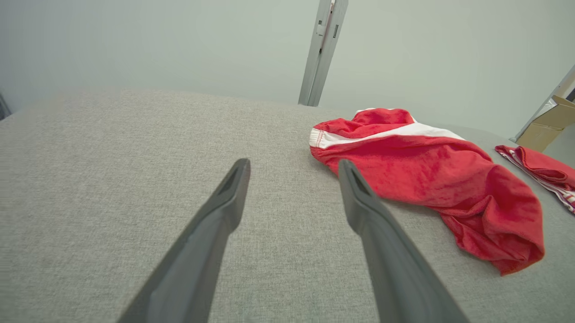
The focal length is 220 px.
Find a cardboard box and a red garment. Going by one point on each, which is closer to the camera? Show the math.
Cardboard box: at (532, 139), depth ≈ 107.0 cm
Red garment: at (424, 168), depth ≈ 24.2 cm
Depths: 24.2 < 107.0
Closer to the camera: red garment
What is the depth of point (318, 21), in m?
0.62
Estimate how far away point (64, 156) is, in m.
0.23
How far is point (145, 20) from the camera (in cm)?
57.8
